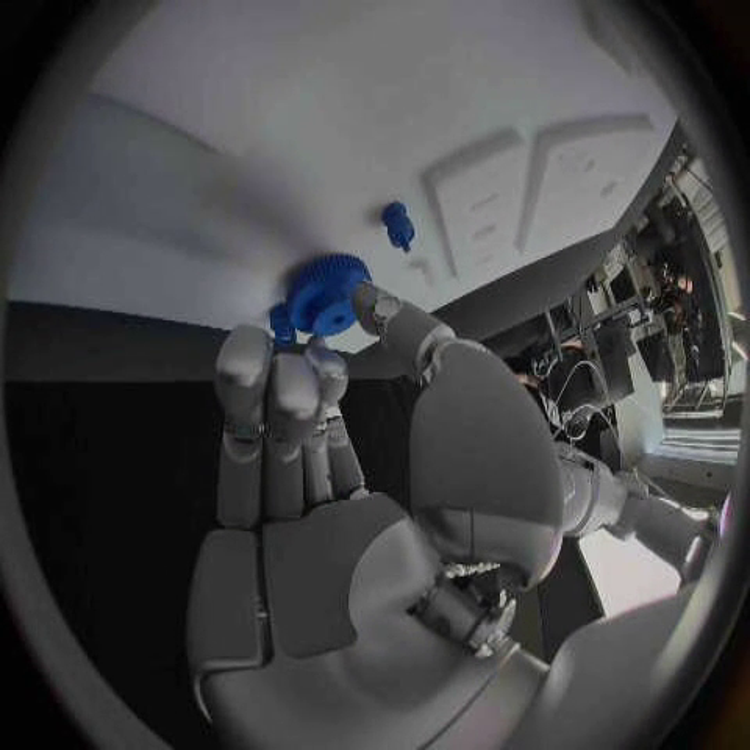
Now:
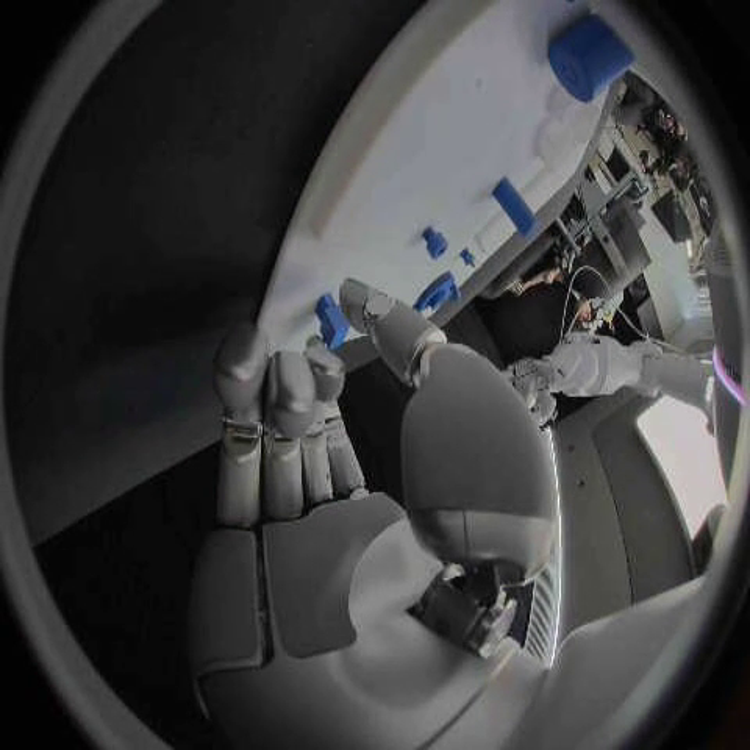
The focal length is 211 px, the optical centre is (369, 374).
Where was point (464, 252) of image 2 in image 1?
[393, 207]
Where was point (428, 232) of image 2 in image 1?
moved
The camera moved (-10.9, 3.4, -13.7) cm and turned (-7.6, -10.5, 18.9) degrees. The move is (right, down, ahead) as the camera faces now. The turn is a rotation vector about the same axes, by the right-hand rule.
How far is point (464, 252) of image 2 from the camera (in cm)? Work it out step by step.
Same point in image 1: (393, 207)
Lens distortion: too large to triangulate
Depth by eye ≈ 21.8 cm
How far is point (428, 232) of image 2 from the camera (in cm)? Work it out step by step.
Same point in image 1: it moved, so can't triangulate
Depth by eye ≈ 10.8 cm
